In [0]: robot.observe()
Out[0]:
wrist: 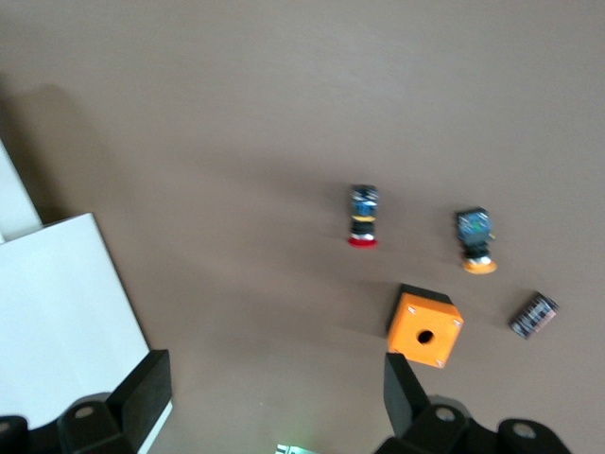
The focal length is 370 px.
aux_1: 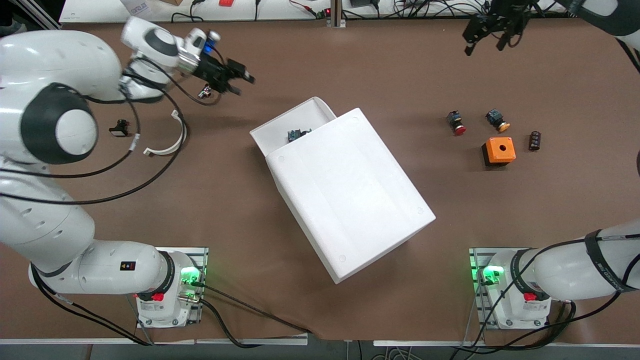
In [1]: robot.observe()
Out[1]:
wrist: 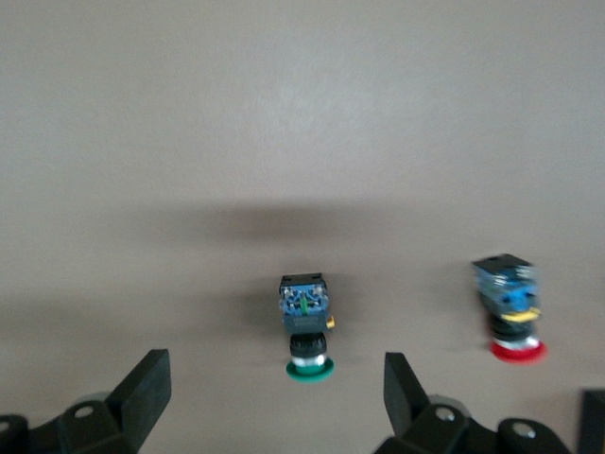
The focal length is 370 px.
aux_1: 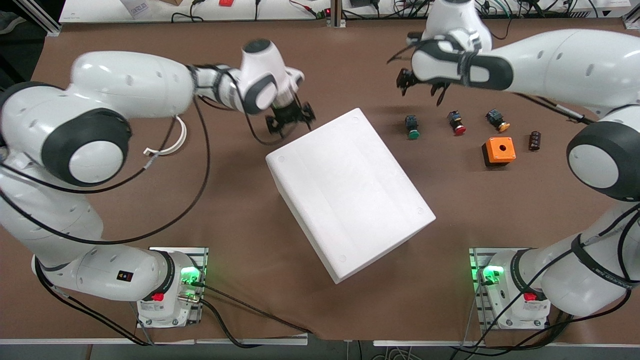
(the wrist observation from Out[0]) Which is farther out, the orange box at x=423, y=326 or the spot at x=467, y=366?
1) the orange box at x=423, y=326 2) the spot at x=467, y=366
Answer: 2
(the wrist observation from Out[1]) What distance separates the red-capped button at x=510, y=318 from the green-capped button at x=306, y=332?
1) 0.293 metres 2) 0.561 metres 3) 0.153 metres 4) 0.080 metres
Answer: 3
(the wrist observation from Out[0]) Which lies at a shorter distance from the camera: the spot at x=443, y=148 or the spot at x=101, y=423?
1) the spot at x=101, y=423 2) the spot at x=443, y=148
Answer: 1
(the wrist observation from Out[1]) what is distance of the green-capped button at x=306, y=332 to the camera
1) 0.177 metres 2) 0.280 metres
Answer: 2
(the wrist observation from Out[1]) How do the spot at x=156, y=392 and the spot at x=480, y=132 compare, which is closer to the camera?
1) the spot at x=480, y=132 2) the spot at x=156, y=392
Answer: 2
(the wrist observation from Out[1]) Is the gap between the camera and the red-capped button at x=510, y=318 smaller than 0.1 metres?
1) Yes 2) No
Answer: 2
